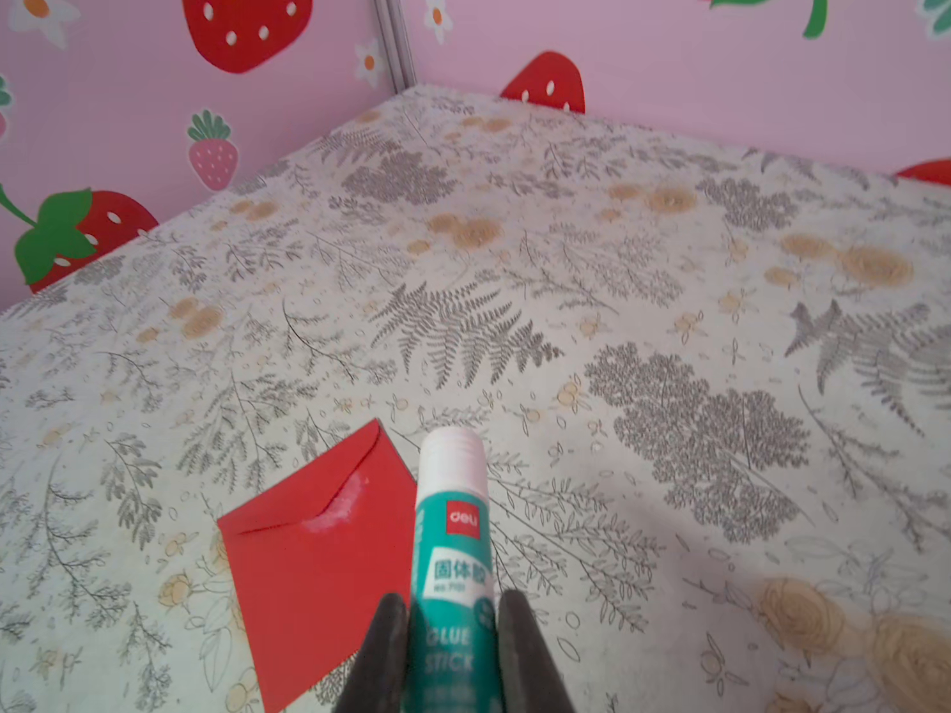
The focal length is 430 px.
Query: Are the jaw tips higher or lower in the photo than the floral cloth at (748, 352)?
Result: lower
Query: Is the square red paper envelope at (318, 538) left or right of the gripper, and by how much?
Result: left 7.7cm
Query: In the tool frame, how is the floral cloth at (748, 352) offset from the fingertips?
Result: right 18.6cm, then down 2.0cm, then forward 18.6cm
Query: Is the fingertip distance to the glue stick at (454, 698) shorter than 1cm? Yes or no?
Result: no
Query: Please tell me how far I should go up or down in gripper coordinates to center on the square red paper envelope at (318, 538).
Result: down 10.0cm
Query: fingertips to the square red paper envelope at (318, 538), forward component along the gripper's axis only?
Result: 11.8cm
